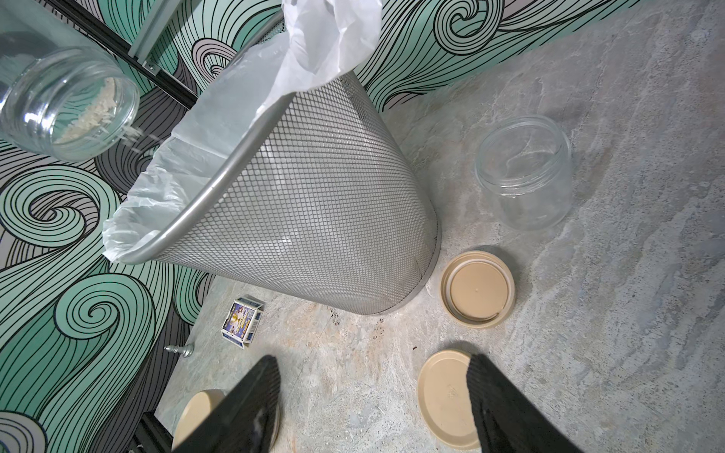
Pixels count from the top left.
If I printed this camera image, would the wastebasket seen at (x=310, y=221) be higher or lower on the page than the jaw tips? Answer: Higher
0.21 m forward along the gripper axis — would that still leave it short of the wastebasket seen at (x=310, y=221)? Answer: No
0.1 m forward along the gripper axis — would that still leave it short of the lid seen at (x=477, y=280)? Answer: Yes
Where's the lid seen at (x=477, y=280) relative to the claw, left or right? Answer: Right
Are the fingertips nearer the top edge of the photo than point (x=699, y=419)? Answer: Yes
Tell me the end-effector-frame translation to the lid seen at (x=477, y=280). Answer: Right by 128 mm, then down by 106 mm, then forward by 185 mm
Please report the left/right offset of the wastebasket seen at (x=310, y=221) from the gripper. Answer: Left by 46 mm
